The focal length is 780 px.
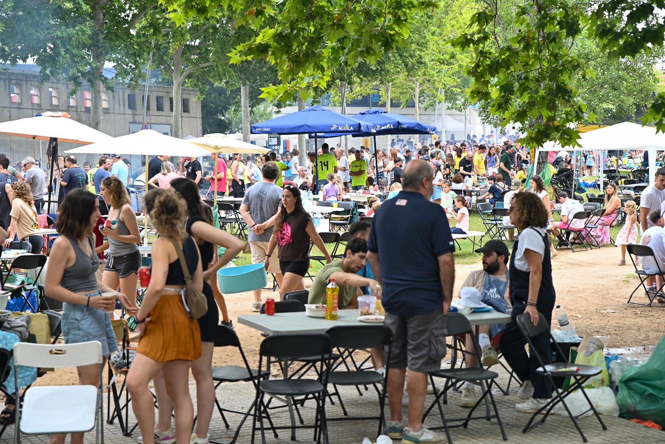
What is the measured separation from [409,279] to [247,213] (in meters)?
4.81

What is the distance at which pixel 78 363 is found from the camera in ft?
15.1

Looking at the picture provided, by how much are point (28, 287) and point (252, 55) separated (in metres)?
3.60

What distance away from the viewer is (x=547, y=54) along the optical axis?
9406 millimetres

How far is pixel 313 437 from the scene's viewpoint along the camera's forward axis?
5562 millimetres

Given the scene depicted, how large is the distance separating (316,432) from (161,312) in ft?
4.92

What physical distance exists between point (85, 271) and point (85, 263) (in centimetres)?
5

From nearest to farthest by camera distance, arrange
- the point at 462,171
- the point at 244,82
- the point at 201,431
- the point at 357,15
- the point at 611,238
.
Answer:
the point at 201,431, the point at 357,15, the point at 611,238, the point at 462,171, the point at 244,82

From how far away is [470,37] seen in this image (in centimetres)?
963

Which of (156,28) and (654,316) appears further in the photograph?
(156,28)

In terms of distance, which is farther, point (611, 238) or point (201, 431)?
point (611, 238)

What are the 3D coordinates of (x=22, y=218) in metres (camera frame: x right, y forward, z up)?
(-4.17, 10.52, 0.04)

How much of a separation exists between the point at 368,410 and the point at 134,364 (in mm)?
2302

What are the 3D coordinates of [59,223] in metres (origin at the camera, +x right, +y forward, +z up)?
(-1.70, 4.88, -0.01)

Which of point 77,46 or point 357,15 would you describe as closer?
point 357,15

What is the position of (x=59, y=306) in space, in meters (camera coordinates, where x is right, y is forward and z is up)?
(-2.40, 6.88, -0.74)

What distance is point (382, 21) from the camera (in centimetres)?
962

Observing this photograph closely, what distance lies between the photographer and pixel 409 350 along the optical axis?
5359 millimetres

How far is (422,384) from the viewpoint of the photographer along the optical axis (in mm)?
5309

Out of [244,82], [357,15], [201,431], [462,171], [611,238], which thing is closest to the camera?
[201,431]

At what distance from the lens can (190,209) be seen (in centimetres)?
523

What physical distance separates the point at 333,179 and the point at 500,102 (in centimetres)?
804

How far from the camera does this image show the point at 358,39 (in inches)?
363
